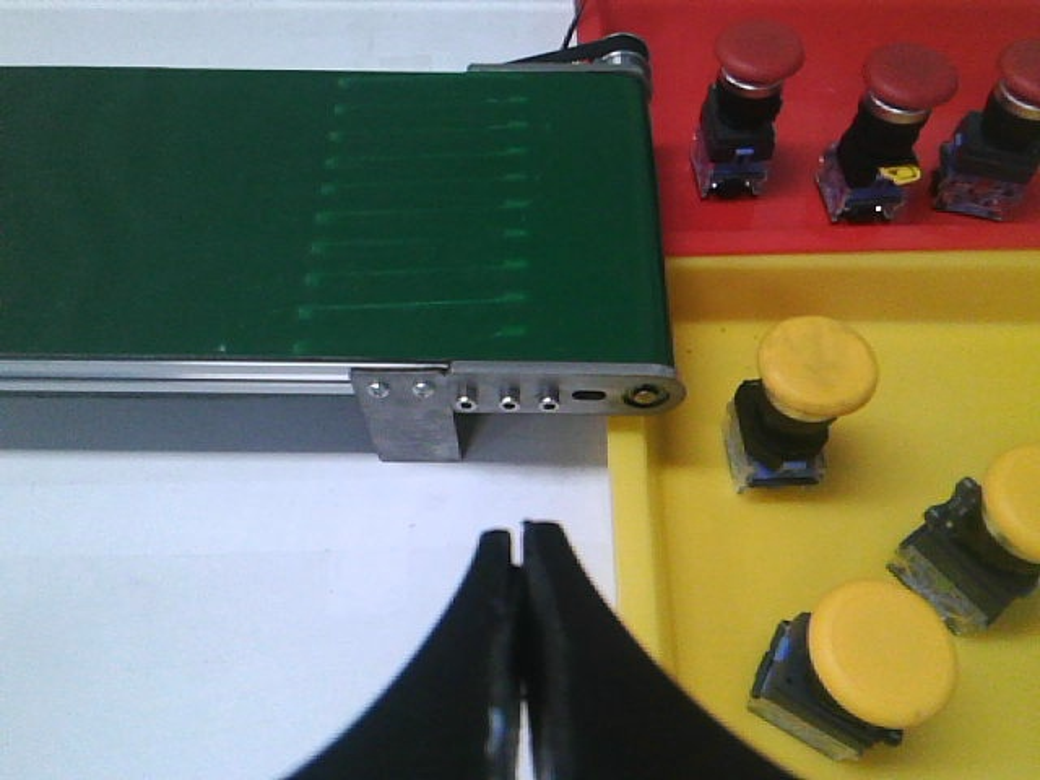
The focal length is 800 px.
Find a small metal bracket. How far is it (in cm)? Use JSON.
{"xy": [407, 407], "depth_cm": 28.8}
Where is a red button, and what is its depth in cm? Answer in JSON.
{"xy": [759, 52], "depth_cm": 34.3}
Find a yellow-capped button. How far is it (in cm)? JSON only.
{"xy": [883, 657], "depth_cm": 21.3}
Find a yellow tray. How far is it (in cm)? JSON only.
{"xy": [717, 564], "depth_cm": 30.3}
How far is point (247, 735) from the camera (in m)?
0.277
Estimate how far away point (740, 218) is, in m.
0.395
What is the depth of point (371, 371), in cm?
27.2
